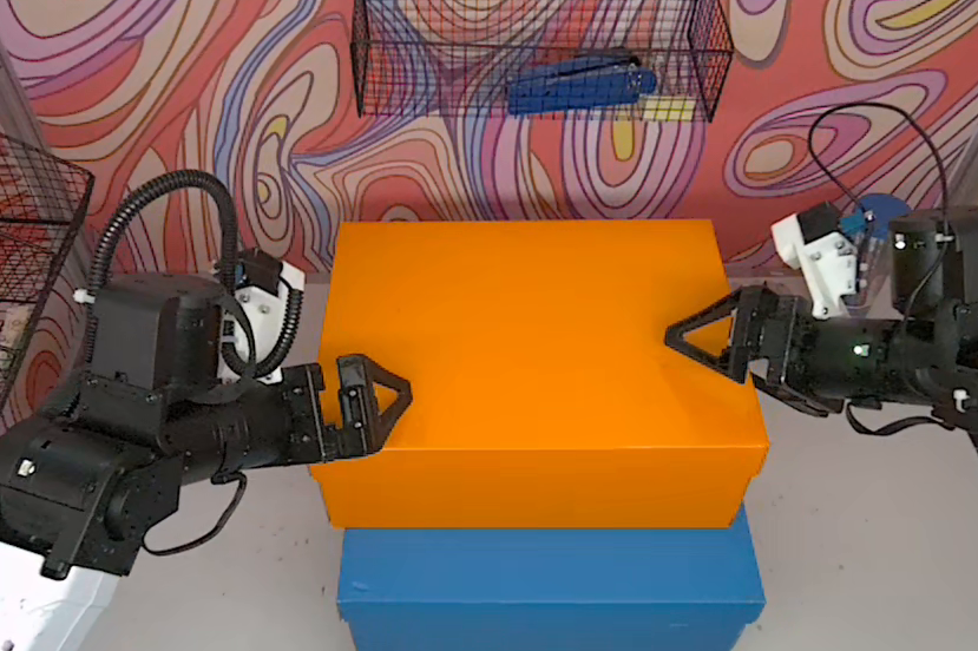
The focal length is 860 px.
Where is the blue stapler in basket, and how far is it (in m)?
(624, 81), 0.879 m
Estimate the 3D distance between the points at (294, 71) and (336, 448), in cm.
62.5
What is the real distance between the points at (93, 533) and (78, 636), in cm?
5.7
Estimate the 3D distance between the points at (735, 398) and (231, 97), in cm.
72.6
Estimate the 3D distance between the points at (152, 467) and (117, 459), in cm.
2.1
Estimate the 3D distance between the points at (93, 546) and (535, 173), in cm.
85.4
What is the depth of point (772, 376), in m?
0.584
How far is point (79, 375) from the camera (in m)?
0.470
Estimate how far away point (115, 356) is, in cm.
46.3
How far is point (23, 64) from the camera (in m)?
1.002
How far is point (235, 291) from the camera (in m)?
0.570
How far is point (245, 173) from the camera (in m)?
1.136
